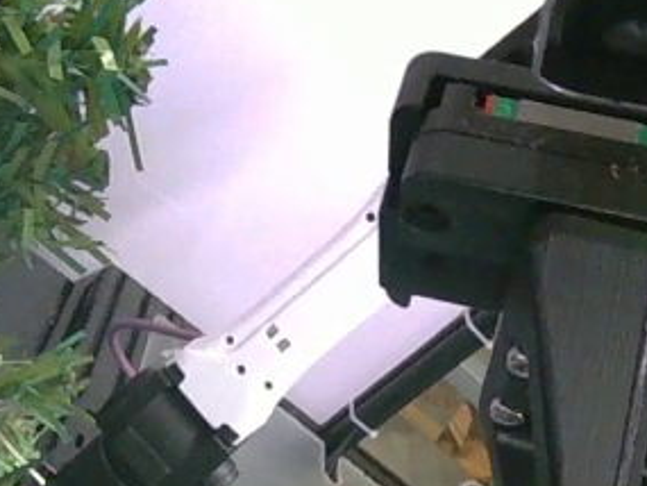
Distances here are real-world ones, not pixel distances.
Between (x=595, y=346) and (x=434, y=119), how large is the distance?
44 mm

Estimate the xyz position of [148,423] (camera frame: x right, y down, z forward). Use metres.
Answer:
(-0.103, 0.108, 0.530)

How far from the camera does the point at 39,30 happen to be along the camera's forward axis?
0.153 meters

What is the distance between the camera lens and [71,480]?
0.568 meters

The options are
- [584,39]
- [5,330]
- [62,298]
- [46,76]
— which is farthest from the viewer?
[62,298]

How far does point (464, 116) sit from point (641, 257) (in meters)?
0.035

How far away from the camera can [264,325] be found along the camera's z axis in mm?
516

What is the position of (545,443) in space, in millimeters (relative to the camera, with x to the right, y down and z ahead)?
(32, 29, 123)

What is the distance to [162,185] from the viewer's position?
840 millimetres

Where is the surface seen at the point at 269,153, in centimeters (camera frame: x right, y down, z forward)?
(-4.8, -7.9, 83.1)

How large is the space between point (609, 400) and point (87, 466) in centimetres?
49.4

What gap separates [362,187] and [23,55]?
0.696m

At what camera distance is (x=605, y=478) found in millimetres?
119

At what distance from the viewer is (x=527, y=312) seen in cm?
13.0

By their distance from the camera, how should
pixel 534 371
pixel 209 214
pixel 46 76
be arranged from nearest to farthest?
pixel 534 371
pixel 46 76
pixel 209 214

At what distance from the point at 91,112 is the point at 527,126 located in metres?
0.079

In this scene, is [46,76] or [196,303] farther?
[196,303]

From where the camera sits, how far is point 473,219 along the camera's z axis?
143mm

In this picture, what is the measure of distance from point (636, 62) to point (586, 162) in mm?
34

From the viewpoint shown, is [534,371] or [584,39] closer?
[584,39]

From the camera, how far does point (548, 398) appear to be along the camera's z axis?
124mm

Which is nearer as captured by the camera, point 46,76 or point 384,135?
point 46,76

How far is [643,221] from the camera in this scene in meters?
0.131
